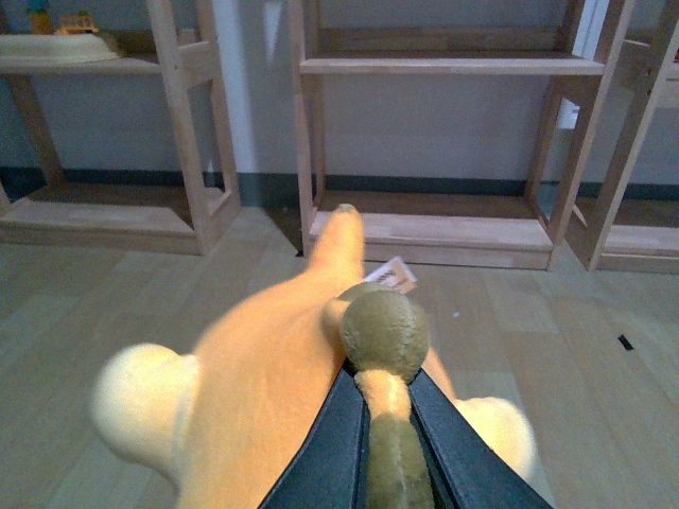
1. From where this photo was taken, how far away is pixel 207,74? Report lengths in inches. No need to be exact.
44
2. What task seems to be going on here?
A gripper seems to be picking up or holding a soft toy.
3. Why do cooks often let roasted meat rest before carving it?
Resting helps the meat keep more of its juices when it is cut.
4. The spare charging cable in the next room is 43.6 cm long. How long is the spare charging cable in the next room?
The spare charging cable is 43.6 cm long.
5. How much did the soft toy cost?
The photo can't show what the soft toy cost.
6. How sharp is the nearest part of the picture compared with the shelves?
Softer and blurrier than the shelves
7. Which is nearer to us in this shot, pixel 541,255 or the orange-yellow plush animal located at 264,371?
orange-yellow plush animal located at 264,371
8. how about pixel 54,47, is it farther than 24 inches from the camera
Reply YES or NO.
YES
